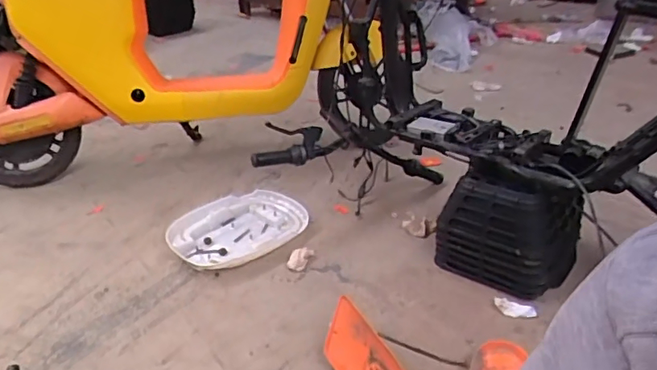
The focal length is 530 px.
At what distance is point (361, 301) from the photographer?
1178 millimetres

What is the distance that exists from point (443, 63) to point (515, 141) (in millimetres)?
1640

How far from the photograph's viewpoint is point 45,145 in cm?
166.3

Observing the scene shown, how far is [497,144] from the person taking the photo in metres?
1.22

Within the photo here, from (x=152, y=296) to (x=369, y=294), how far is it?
49.6 centimetres

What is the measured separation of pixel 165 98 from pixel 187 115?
0.08m

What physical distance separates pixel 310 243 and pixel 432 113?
45.7 centimetres

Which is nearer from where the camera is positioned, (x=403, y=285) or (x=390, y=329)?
(x=390, y=329)

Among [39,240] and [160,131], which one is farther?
[160,131]

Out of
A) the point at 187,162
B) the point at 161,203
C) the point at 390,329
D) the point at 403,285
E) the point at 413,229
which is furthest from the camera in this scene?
the point at 187,162

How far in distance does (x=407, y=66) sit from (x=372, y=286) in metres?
0.73

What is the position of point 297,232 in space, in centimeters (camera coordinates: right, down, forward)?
(-8.2, 12.5, 140.8)

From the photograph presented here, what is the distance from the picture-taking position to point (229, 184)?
167.4 cm

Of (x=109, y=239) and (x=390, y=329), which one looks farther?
(x=109, y=239)

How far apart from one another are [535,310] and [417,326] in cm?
25.8

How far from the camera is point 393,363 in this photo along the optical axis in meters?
1.01

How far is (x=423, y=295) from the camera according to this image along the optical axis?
1202 millimetres

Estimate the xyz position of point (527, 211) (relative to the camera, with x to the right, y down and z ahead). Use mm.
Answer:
(416, 56, 1107)

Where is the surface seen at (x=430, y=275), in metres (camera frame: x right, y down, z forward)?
(0.243, 0.216, 1.262)

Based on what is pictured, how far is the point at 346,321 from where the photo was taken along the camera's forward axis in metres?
1.04

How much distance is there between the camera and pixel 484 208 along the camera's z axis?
3.811 ft

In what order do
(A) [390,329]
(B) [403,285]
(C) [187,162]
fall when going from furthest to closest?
(C) [187,162] > (B) [403,285] > (A) [390,329]

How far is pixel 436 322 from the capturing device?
3.666 ft
